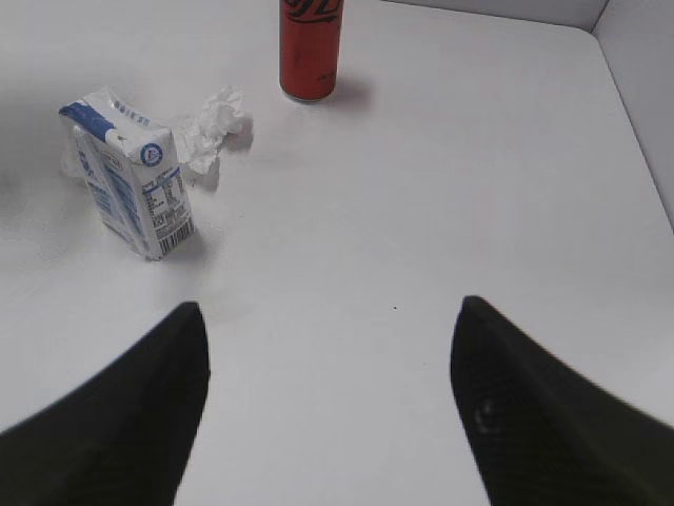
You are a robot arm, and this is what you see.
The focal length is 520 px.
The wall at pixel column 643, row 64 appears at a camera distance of 19 inches.
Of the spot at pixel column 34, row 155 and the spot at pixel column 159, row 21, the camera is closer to the spot at pixel column 34, row 155.
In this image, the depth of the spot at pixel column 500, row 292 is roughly 15 inches.
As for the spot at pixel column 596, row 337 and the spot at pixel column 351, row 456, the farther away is the spot at pixel column 596, row 337.
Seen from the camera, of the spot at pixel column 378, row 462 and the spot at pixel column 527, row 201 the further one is the spot at pixel column 527, row 201.
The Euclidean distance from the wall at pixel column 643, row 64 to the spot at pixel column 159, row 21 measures 19 inches.
